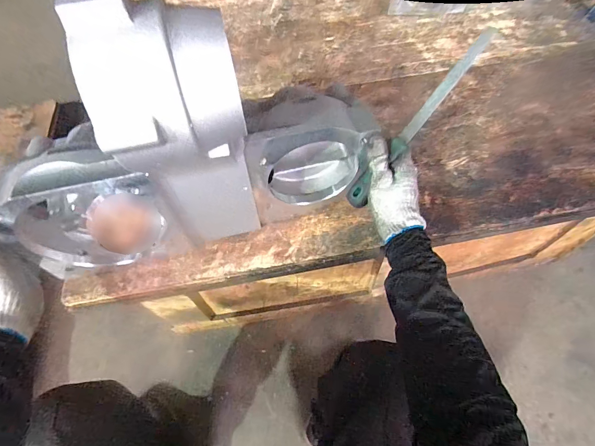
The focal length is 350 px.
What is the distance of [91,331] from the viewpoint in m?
0.945

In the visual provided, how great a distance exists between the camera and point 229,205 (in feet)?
1.550

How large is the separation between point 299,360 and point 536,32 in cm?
94.7

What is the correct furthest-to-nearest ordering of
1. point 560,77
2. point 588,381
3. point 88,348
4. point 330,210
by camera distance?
point 88,348
point 588,381
point 560,77
point 330,210

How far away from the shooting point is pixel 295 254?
0.507 meters

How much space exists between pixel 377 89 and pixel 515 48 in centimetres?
33.2

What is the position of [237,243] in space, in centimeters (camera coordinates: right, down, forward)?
(-9.1, 3.0, 52.1)

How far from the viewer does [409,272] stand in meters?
0.393

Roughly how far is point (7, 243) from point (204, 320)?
1.921 ft

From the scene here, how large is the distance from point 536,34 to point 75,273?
39.68 inches

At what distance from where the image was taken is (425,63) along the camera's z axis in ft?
2.343

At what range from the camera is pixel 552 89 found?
662mm

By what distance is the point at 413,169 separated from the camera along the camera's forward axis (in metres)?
0.441

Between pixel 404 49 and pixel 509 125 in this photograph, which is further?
pixel 404 49

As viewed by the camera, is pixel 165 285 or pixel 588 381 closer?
pixel 165 285

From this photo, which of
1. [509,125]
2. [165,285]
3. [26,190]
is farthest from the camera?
[509,125]

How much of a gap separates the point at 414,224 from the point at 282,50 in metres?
0.525

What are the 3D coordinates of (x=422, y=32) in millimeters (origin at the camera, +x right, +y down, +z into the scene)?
(276, -420, 760)

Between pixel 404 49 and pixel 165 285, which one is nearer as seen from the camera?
pixel 165 285

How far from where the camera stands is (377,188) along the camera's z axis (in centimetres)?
42.6

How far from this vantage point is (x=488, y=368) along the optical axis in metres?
0.320

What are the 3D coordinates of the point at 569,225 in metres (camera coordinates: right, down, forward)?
(0.645, 0.007, 0.811)

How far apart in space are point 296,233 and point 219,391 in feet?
1.877
